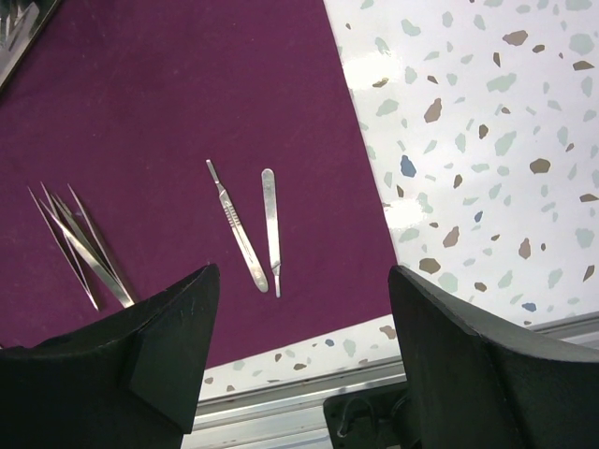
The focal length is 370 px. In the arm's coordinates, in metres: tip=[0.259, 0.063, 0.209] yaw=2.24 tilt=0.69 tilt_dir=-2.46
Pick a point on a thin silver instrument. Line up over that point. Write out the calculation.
Thin silver instrument: pixel (253, 262)
Spot straight below the gripper: (307, 210)
Gap right in the picture ≈ -0.052 m
Gap up in the picture ≈ -0.051 m
Picture right, in the arm's axes = (cos(yaw), sin(yaw)) = (cos(2.24), sin(2.24)) = (-0.620, 0.784)
Picture up, in the arm's axes = (-sin(yaw), cos(yaw)) = (-0.784, -0.620)
Move = gap right × picture right + gap up × picture up = -0.052 × (-0.620, 0.784) + (-0.051) × (-0.784, -0.620) = (0.072, -0.009) m
Target = tip + move = (0.259, 0.063) + (0.072, -0.009) = (0.331, 0.054) m
Length of the move = √(0.072² + (-0.009)²) = 0.073 m
Lined up to begin with (within 0.02 m)? 0.073 ≥ 0.02, so no
